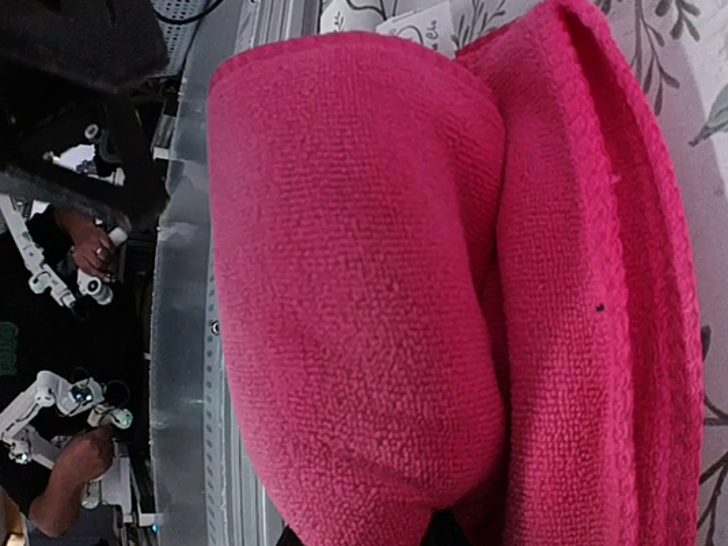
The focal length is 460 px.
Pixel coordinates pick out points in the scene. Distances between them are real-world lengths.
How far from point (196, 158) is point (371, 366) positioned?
46.9 cm

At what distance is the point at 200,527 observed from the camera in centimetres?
33.8

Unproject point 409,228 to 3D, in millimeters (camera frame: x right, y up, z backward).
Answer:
(7, 7, -69)

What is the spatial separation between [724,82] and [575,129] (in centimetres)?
3.2

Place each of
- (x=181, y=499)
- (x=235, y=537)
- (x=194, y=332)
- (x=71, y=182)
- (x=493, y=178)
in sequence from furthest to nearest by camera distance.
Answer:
(x=181, y=499)
(x=194, y=332)
(x=235, y=537)
(x=71, y=182)
(x=493, y=178)

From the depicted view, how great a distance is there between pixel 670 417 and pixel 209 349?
31.1 cm

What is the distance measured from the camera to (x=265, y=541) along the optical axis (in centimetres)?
21.6

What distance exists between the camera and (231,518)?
0.267 m

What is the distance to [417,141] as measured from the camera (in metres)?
0.073

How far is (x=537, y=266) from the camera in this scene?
0.075 m

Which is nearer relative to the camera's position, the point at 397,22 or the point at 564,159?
the point at 564,159

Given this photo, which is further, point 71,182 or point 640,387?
point 71,182

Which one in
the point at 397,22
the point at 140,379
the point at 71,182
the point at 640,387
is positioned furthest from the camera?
the point at 140,379

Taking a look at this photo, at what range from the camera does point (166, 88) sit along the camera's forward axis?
0.830 m

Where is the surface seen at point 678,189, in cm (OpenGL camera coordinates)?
(5.2, 1.4, -6.4)

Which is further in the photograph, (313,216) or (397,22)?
(397,22)

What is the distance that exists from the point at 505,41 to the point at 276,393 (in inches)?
3.30

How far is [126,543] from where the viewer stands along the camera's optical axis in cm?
248.8

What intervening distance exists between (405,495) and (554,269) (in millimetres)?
43

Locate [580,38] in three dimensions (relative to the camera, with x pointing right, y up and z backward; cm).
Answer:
(4.1, 4.5, -7.5)

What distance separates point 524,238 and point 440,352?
27mm

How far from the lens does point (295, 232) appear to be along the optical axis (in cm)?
6.9

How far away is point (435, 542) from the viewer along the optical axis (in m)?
0.067
